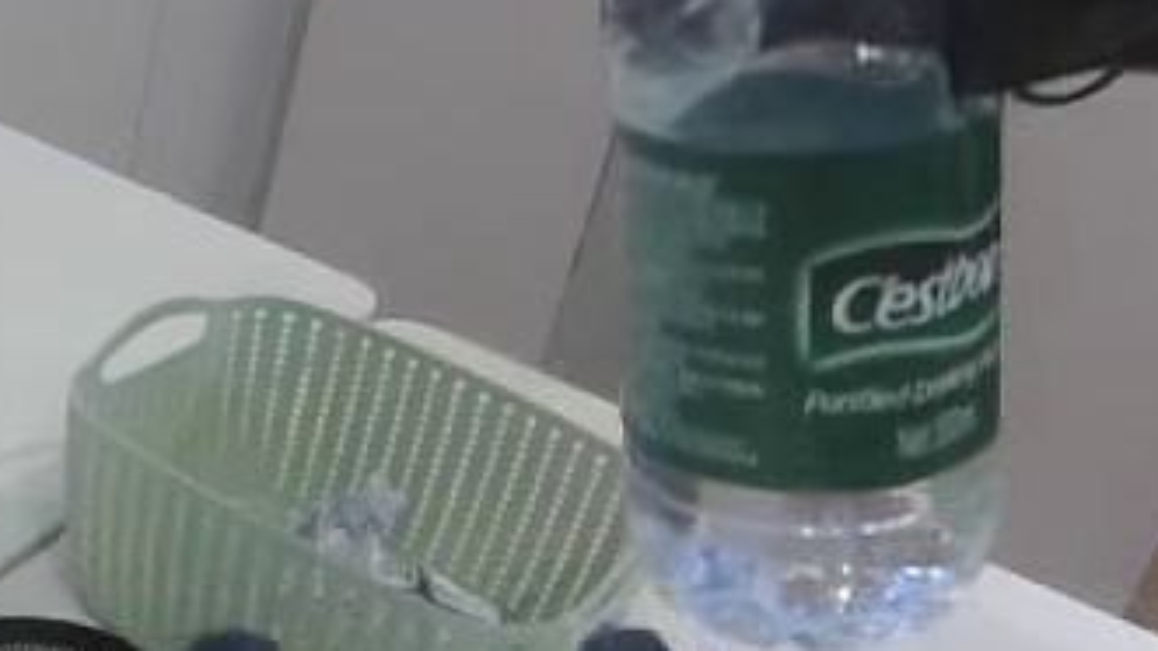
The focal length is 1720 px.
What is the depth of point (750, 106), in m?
0.247
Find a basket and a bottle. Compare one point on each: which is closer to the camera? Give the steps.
Basket: at (292, 404), depth: about 75.0 cm
Bottle: at (809, 176), depth: about 24.7 cm
Compare the depths: 24.7 < 75.0
Answer: bottle
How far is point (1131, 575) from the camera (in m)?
2.066
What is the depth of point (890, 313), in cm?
25.3
